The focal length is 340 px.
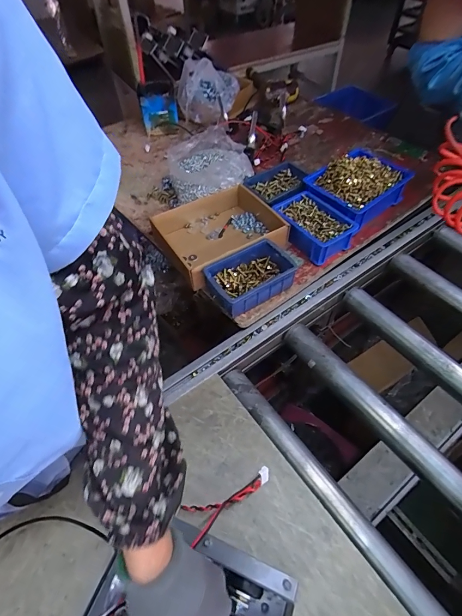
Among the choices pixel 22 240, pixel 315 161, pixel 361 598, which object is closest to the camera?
pixel 22 240

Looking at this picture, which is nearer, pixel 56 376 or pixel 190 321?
pixel 56 376

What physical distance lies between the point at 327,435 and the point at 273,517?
68.9 centimetres

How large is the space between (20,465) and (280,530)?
332mm

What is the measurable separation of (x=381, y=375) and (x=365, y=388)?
0.51 metres

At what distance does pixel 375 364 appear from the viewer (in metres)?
1.01

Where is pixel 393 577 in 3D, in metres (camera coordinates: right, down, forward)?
(0.196, 0.325, 0.412)

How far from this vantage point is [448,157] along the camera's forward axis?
0.58 m

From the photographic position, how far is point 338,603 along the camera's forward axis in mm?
384

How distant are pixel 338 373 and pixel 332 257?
0.23 meters

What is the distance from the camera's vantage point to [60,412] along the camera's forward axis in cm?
23.6

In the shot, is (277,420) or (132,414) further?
(277,420)

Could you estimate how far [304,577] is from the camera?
397mm

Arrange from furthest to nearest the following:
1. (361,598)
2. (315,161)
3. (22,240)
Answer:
1. (315,161)
2. (361,598)
3. (22,240)

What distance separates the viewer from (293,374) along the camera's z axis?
42.42 inches

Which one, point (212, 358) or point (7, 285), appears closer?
point (7, 285)

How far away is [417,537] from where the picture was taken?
93.2 cm

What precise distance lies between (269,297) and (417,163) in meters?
0.60

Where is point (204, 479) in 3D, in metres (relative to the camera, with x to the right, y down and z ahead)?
(-0.036, 0.232, 0.461)

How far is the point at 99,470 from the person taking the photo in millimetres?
274

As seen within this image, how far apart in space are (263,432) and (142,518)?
0.27m

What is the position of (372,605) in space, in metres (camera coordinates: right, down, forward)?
(0.159, 0.333, 0.382)

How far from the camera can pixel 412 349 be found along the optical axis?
0.60 m
